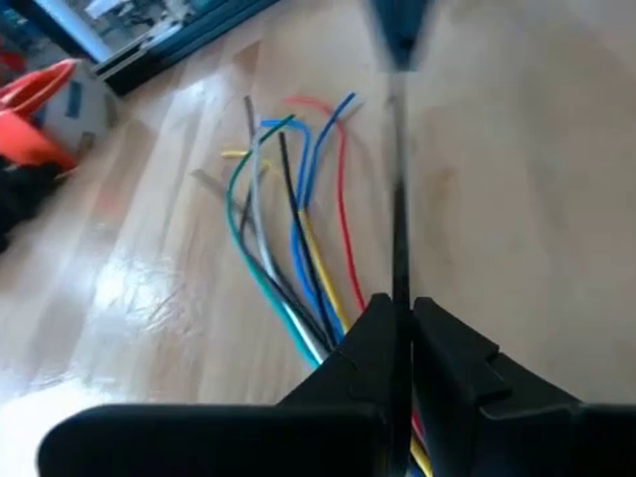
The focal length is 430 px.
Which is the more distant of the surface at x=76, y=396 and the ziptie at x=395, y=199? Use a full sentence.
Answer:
Of the surface at x=76, y=396 and the ziptie at x=395, y=199, the one farther from the camera is the surface at x=76, y=396.
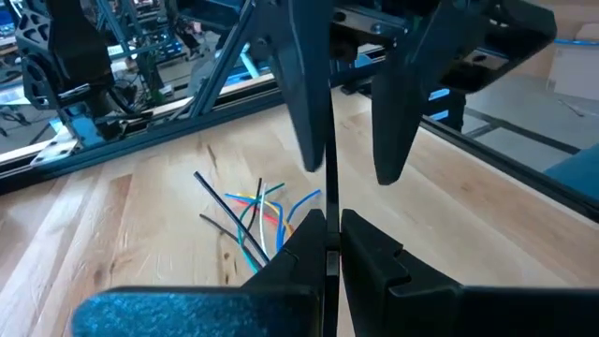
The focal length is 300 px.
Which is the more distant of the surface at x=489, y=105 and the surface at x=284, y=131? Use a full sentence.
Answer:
Of the surface at x=489, y=105 and the surface at x=284, y=131, the one farther from the camera is the surface at x=489, y=105.
